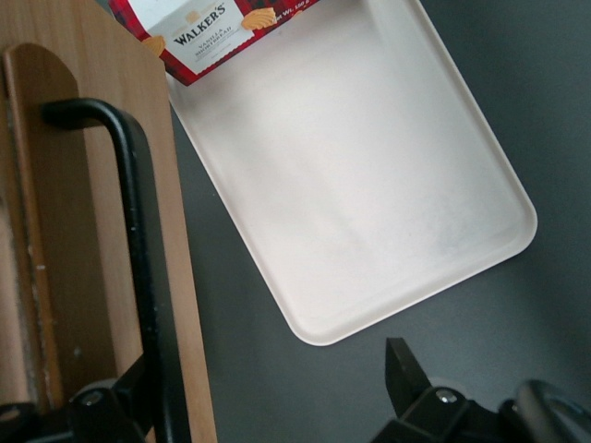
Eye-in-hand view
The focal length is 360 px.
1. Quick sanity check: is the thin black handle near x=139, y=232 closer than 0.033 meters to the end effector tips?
no
